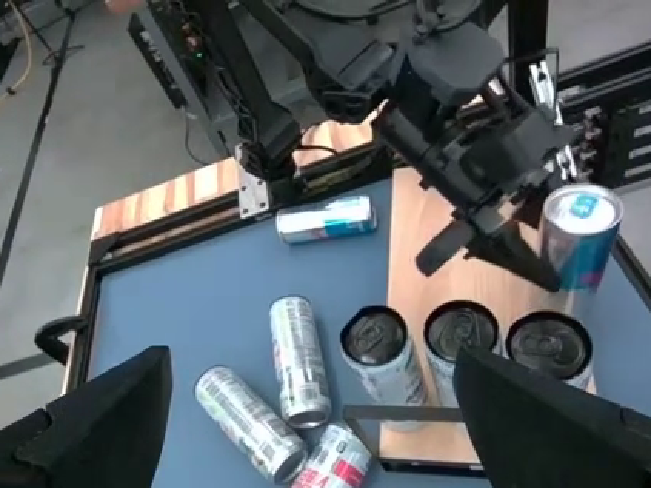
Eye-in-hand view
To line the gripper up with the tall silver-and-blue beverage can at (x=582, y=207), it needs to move 24 cm to the right.
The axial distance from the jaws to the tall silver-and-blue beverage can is 30 cm.
